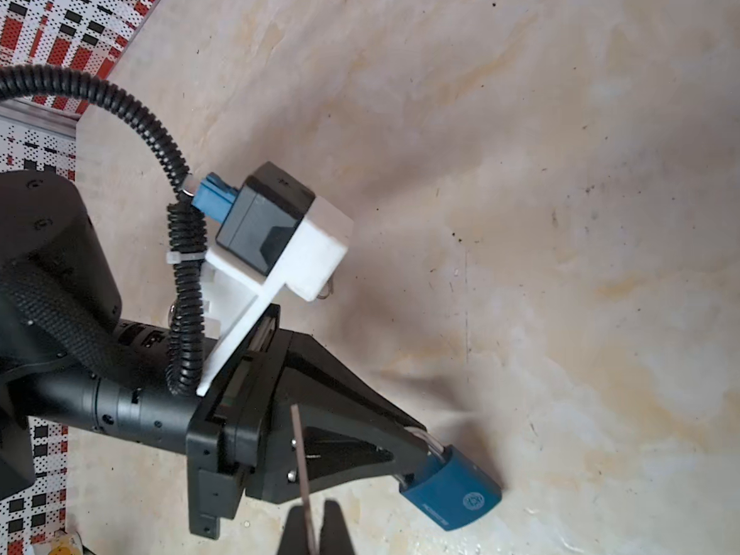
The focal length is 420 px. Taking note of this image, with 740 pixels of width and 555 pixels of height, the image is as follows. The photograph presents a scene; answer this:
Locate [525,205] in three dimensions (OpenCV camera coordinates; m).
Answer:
(0.076, -0.034, 0.230)

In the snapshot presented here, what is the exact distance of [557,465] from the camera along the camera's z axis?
20.9 centimetres

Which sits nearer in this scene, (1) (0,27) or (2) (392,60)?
(2) (392,60)

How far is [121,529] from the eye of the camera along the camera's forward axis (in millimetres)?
497

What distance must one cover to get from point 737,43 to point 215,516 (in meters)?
0.272

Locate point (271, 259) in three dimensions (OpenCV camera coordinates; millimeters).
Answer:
(-38, -6, 158)

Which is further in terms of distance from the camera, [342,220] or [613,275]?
[613,275]

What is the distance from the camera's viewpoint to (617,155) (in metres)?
0.208

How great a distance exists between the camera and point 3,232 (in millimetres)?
131

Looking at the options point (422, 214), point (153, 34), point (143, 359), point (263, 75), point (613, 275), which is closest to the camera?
point (143, 359)

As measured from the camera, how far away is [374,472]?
0.206 m

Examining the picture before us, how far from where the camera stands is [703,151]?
19.1 centimetres

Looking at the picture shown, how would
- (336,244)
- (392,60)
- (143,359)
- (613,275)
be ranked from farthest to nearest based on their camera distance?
(392,60), (613,275), (143,359), (336,244)

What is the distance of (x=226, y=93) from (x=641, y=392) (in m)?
0.408

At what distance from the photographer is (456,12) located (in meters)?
0.266

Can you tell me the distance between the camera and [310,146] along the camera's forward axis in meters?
0.335

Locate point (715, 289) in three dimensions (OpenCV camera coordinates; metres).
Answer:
(0.130, 0.005, 0.184)

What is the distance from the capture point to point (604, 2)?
0.715 ft

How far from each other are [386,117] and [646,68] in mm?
137

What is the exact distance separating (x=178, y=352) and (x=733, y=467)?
0.213m

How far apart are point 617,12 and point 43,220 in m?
0.258

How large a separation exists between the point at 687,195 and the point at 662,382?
0.071 metres

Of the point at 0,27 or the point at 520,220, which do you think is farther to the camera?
the point at 0,27
